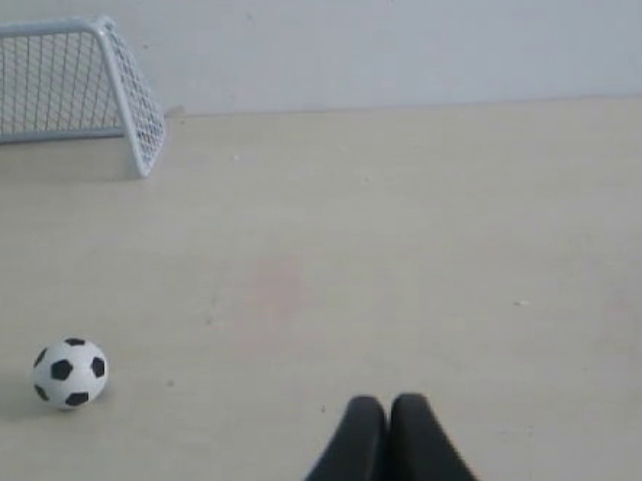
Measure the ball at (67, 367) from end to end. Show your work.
Physical span ≈ 3.4 cm
Endpoints: (55, 343), (85, 403)
Apparent span = √((85 − 55)² + (403 − 343)²) = 67 px
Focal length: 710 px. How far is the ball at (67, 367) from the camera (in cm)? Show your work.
Distance = focal length × physical span ÷ apparent span = 710 × 3.4 ÷ 67 = 36.0 cm
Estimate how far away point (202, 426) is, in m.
0.359
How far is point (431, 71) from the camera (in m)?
0.648
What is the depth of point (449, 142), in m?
0.609
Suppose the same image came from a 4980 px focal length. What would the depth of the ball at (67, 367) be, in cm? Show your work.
Distance = focal length × physical span ÷ apparent span = 4980 × 3.4 ÷ 67 = 252.7 cm
